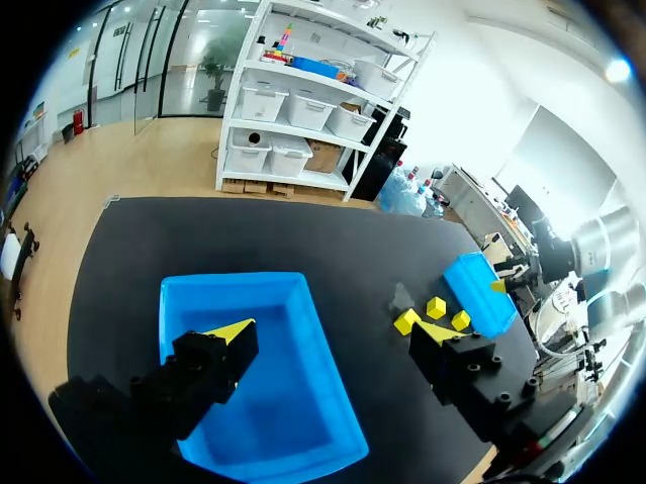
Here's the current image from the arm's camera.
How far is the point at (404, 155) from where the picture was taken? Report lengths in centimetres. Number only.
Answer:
230.6
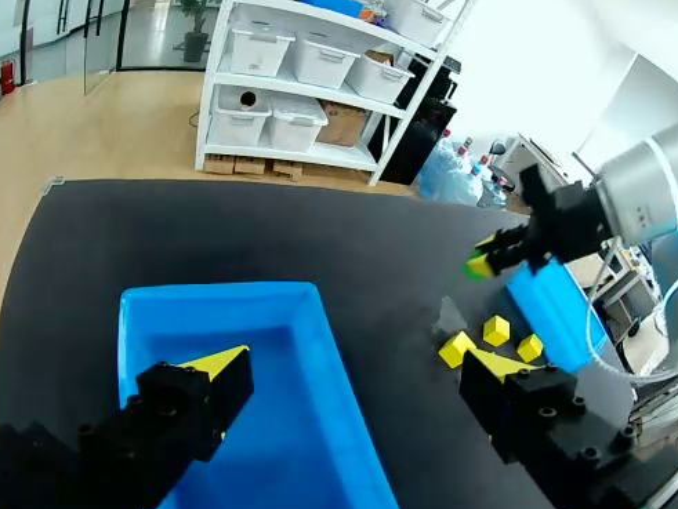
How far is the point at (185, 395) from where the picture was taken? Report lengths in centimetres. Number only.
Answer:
6.7
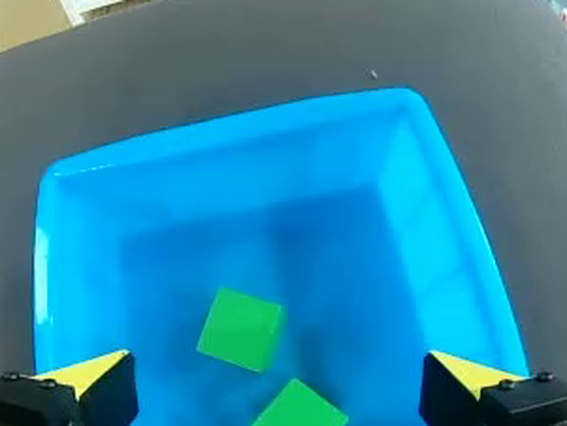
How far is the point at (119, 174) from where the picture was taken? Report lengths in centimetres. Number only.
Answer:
15.9
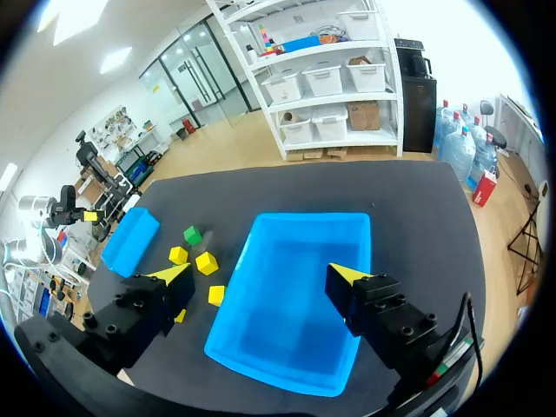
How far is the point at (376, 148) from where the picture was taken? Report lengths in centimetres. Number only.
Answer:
139.8
